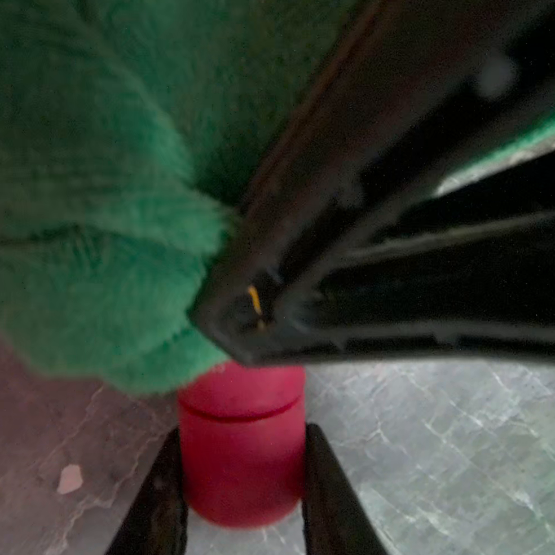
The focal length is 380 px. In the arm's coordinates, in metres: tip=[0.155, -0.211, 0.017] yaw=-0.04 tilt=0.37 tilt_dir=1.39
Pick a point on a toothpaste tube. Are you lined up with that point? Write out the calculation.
Toothpaste tube: at (240, 404)
Going straight down, the gripper lands at: (242, 422)
Offset right in the picture ≈ -0.002 m
Offset up in the picture ≈ 0.020 m
Picture right, in the arm's axes = (cos(yaw), sin(yaw)) = (cos(-0.04), sin(-0.04)) = (0.999, -0.040)
Picture up, in the arm's axes = (-sin(yaw), cos(yaw)) = (0.040, 0.999)
Move = offset right × picture right + offset up × picture up = -0.002 × (0.999, -0.040) + 0.020 × (0.040, 0.999) = (-0.001, 0.020) m
Target = tip + move = (0.155, -0.211) + (-0.001, 0.020) = (0.154, -0.191) m
Distance to move = √((-0.001)² + 0.020²) = 0.02002 m
Lined up (within 0.02 m)? 0.02002 ≥ 0.02, so no
